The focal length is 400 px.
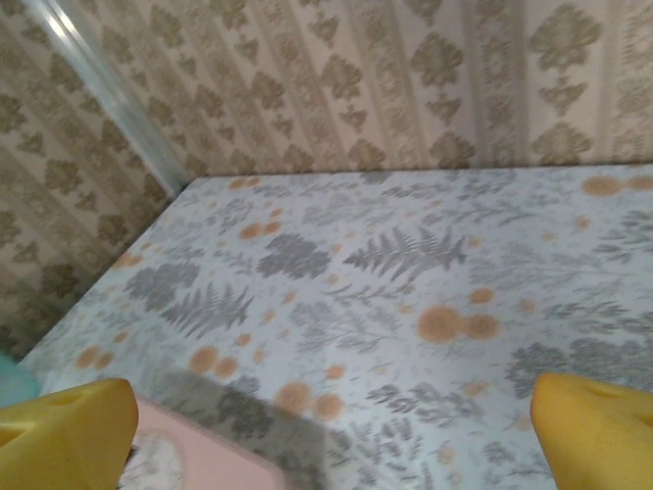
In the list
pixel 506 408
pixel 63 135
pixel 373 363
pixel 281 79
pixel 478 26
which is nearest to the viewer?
pixel 506 408

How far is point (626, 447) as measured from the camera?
66 millimetres

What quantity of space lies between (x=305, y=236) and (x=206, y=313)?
0.182 metres

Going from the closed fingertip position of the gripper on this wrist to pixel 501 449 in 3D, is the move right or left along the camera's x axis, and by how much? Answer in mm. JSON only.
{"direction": "right", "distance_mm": 137}

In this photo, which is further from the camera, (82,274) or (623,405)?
(82,274)

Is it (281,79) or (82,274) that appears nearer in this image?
(281,79)

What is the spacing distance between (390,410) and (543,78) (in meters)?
0.415

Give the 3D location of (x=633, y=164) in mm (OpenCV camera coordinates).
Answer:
(371, -97, 480)

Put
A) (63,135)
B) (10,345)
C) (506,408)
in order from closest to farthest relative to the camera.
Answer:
1. (506,408)
2. (10,345)
3. (63,135)

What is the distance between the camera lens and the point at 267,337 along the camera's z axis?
0.489 m

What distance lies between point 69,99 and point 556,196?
84.3 cm

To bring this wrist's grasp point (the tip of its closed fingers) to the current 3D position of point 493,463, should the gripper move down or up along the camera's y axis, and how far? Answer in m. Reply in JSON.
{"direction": "down", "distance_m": 0.138}

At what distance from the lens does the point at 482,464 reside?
1.031 feet

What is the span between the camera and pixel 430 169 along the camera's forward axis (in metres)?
0.618

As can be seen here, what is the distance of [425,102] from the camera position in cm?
55.3

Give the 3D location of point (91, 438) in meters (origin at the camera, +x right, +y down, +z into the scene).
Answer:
(-0.047, 0.038, 0.078)

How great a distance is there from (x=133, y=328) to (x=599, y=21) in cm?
70.1

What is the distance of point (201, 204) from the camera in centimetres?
80.0

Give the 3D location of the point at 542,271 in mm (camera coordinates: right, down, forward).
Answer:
(226, 28, 420)

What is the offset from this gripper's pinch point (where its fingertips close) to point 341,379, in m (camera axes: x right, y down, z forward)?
(0.011, 0.104, 0.319)

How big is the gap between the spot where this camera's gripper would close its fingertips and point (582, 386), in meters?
0.052

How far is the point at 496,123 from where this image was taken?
0.530m

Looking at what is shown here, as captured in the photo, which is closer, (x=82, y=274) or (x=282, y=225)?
(x=282, y=225)

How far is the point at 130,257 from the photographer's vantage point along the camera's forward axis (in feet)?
2.455

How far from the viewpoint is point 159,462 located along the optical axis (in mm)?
317

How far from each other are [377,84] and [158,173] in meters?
0.574
